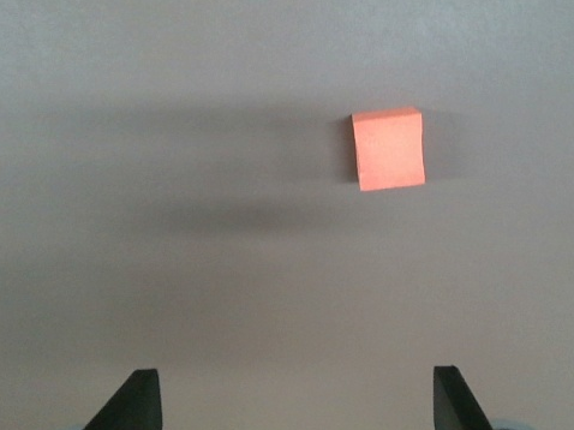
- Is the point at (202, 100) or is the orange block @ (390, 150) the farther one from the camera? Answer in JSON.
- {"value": "point at (202, 100)"}
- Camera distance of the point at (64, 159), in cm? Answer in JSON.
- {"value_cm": 50.5}
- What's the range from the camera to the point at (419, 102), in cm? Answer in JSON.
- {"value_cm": 43.6}
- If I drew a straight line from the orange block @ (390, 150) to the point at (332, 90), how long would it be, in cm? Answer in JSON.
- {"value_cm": 9.2}
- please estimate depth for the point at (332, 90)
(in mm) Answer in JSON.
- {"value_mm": 444}
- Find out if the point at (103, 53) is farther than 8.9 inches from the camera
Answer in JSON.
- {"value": true}
